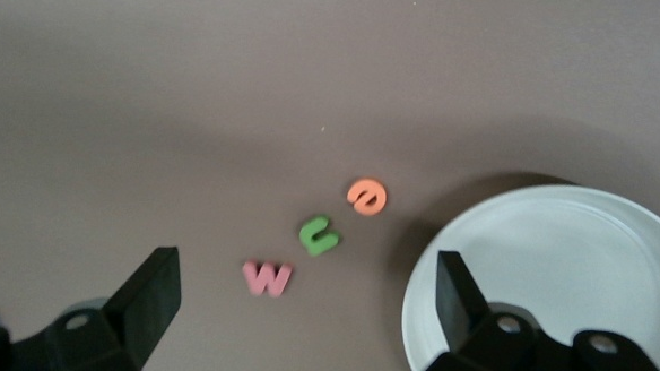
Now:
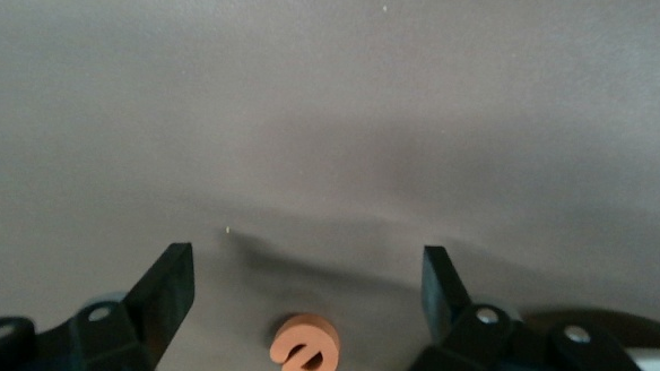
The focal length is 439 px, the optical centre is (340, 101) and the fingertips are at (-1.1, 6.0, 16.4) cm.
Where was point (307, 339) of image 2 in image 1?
[368, 188]
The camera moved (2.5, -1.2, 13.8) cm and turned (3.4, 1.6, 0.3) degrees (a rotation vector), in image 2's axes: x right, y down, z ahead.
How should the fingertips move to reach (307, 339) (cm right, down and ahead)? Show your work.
Same point in image 1: (368, 188)
Lens distortion: small
With the camera's turn undone = (368, 188) rotated by (-3.4, -1.6, -0.3) degrees = (357, 215)
Shift in y = 215 − 339 = -124 px
Pixels from centre = 215 − 101 = 114 px
Depth = (focal length × move down − pixels from centre × move ahead) ÷ shift = (439 × (-1.2) − 114 × 13.8) ÷ (-124) = (-526.8 − 1573.2) ÷ (-124) = -2100 ÷ (-124) = 16.9 cm
Right of the camera = (x − centre x) × depth ÷ focal length = (307 − 340) × 16.9 ÷ 439 = -1.3 cm
Down from the camera = (y − centre y) × depth ÷ focal length = (339 − 101) × 16.9 ÷ 439 = 9.2 cm
Offset = (right, down, depth) − fingertips = (-1.3, 9.2, 16.9) − (-1.1, 6.0, 16.4) = (-0.2, 3.2, 0.5) cm
If I closed now, would that point be between the fingertips? no
